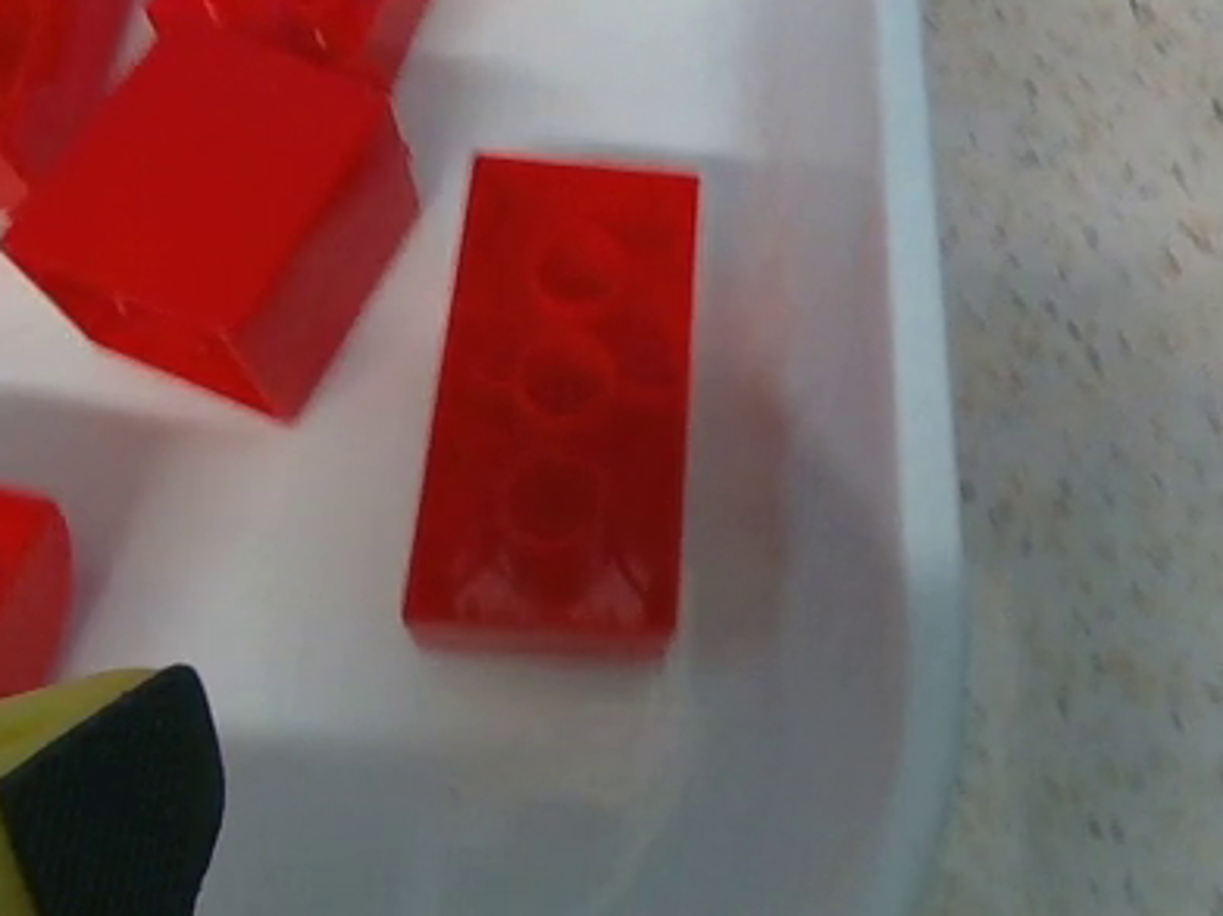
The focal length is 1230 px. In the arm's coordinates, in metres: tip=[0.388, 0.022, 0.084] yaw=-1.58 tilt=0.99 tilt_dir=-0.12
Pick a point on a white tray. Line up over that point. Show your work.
White tray: pixel (886, 142)
Spot straight below the gripper: (727, 818)
Offset right in the image ≈ 0.009 m
Offset up in the image ≈ 0.060 m
Image right, in the arm's axes = (cos(yaw), sin(yaw)) = (cos(-1.58), sin(-1.58)) = (-0.009, -1.000)
Image up, in the arm's axes = (-sin(yaw), cos(yaw)) = (1.000, -0.009)
Move = offset right · image right + offset up · image up = 0.009 · (-0.009, -1.000) + 0.060 · (1.000, -0.009) = (0.060, -0.010) m
Target = tip + move = (0.388, 0.022) + (0.060, -0.010) = (0.448, 0.012) m
Distance to move = √(0.060² + (-0.010)²) = 0.061 m
Already lined up (within 0.02 m)? 0.061 ≥ 0.02, so no
